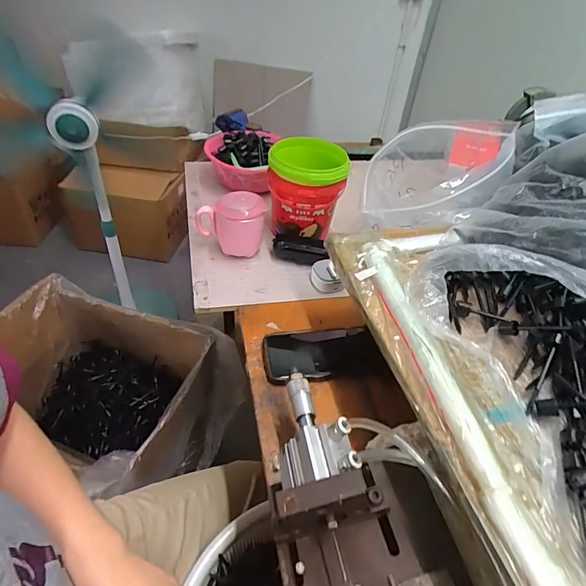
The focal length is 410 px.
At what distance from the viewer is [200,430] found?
0.926 metres

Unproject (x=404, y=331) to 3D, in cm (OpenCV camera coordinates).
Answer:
(10.9, 3.7, 39.9)

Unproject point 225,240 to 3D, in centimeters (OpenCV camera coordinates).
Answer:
(-11.3, -8.8, 67.9)

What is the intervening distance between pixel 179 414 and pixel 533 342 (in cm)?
60.6

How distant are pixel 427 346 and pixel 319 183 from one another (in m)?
0.357

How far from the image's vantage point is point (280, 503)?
0.324 metres

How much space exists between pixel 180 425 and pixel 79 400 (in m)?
0.455

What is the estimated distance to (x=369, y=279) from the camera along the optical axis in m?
0.462

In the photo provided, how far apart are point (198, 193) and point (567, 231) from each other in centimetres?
67.3

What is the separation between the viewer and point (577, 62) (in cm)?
106.0

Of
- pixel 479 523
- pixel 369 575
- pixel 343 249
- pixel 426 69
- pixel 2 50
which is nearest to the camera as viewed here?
pixel 479 523

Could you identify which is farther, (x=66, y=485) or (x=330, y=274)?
(x=330, y=274)

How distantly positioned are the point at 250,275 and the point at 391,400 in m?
0.302

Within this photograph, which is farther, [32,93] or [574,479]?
[32,93]

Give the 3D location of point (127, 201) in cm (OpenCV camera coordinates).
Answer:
(-68.4, -37.6, 168.5)

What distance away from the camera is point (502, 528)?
0.891 feet

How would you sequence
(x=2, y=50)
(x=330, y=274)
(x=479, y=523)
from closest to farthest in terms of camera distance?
(x=479, y=523), (x=330, y=274), (x=2, y=50)

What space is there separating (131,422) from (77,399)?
6.34 inches

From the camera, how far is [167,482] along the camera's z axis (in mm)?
607

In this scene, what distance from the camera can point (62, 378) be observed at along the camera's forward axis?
110.0 cm

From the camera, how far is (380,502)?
0.354 meters

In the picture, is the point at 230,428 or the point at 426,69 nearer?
the point at 230,428

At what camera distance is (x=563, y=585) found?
243 millimetres
